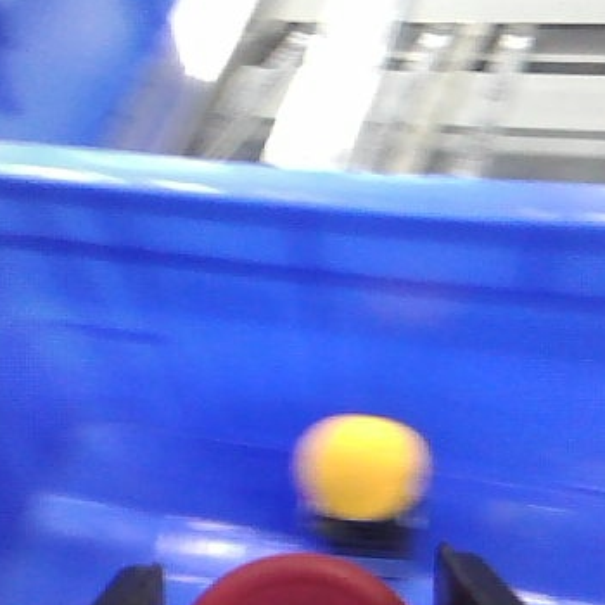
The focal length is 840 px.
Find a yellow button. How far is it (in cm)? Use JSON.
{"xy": [363, 464], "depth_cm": 26.9}
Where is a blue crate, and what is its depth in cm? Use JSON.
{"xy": [37, 369], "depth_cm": 33.5}
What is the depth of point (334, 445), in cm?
27.4
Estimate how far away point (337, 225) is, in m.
0.23
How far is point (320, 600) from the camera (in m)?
0.11
